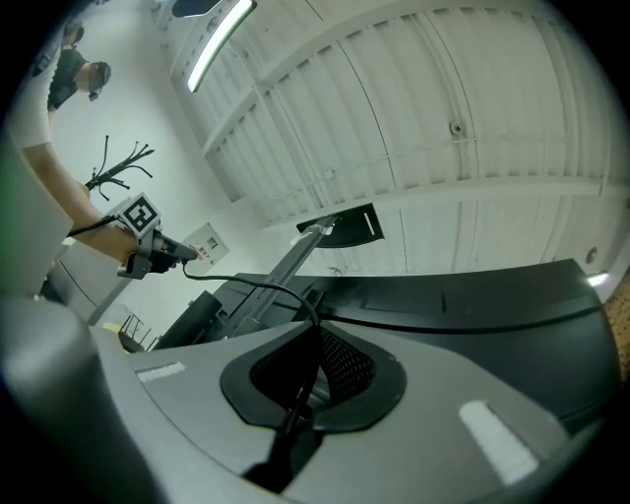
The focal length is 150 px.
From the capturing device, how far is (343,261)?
2.121 meters

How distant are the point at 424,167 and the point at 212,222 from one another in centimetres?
237.7

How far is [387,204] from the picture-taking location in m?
1.169

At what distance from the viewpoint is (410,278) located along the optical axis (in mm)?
247

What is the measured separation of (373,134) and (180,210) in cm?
227.4

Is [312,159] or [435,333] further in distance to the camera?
[312,159]

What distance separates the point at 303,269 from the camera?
2751mm

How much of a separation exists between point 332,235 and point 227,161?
2.348 m

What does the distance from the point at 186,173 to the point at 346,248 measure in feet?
7.991

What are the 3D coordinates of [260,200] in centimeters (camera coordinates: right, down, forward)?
(-85.0, -72.4, 208.7)

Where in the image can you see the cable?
(238, 280)

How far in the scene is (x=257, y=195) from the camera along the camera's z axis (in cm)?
204.9

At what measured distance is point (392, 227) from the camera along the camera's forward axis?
1.460 metres

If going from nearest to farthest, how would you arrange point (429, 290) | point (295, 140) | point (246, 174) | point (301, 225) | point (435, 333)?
point (435, 333), point (429, 290), point (301, 225), point (295, 140), point (246, 174)

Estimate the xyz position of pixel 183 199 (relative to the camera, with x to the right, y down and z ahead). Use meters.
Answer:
(-1.718, -0.633, 1.472)

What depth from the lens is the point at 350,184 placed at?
54.30 inches

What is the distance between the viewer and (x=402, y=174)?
109.9 cm

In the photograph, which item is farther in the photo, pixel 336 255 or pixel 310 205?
pixel 336 255
